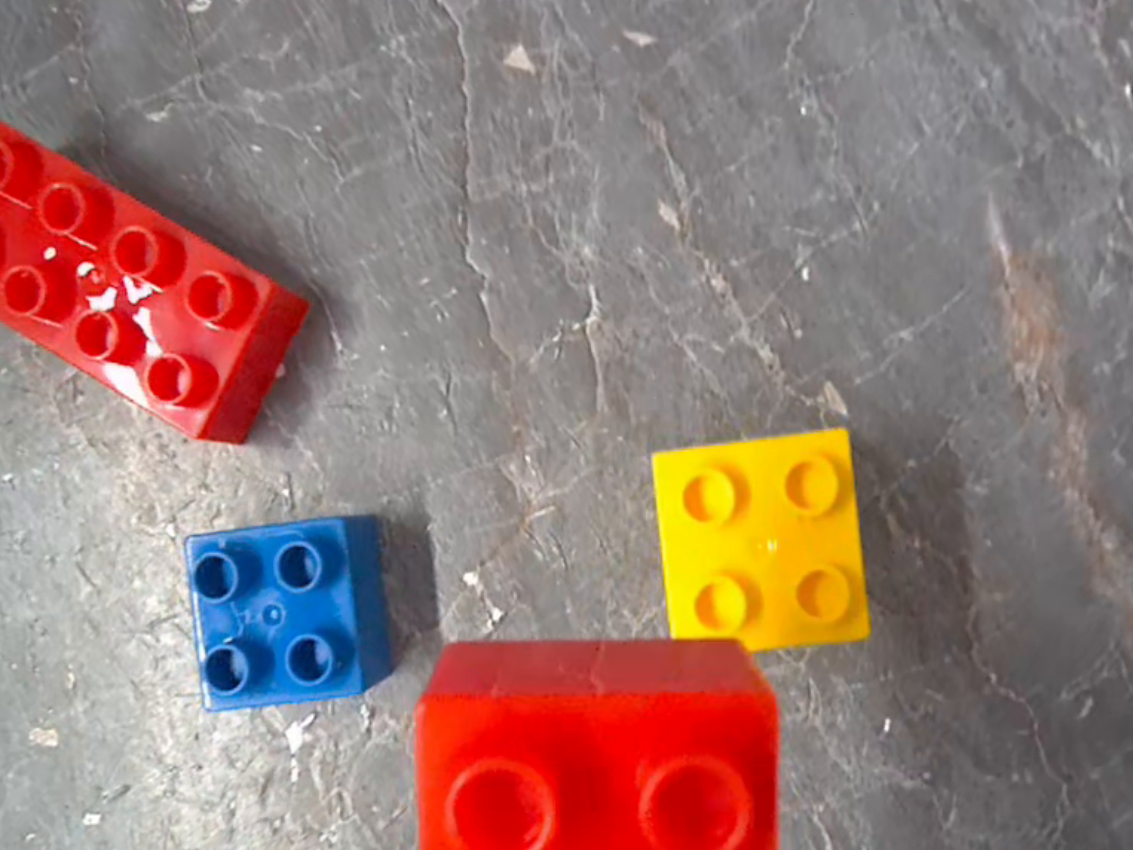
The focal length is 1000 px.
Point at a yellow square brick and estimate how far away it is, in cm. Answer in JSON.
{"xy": [763, 571], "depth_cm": 16.4}
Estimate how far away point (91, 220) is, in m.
0.185
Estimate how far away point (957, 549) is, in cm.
19.5
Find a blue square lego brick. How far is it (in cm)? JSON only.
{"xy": [288, 583], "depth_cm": 18.3}
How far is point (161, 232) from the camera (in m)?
0.187
